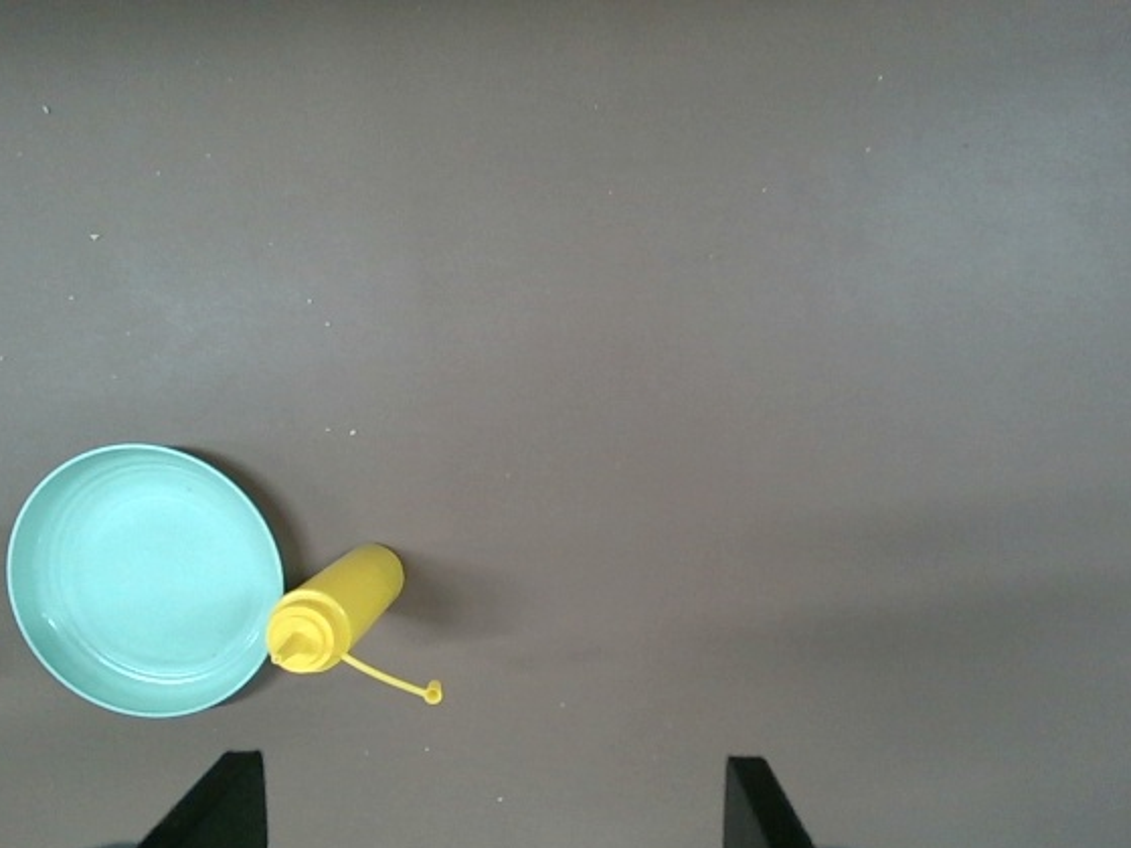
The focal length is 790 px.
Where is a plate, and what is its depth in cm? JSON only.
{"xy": [142, 561], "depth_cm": 56.7}
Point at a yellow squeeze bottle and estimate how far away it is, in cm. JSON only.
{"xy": [322, 616], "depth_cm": 42.0}
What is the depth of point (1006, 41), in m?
0.507
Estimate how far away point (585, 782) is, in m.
0.587
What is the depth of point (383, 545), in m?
0.565
